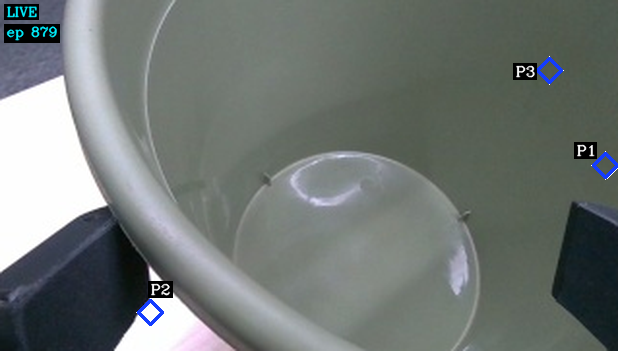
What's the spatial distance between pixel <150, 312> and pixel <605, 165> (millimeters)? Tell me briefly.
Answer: Around 247 millimeters, point to point.
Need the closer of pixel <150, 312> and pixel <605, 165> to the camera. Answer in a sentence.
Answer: Pixel <605, 165> sits closer.
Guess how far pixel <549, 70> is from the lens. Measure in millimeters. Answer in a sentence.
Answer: That's 172 millimeters.
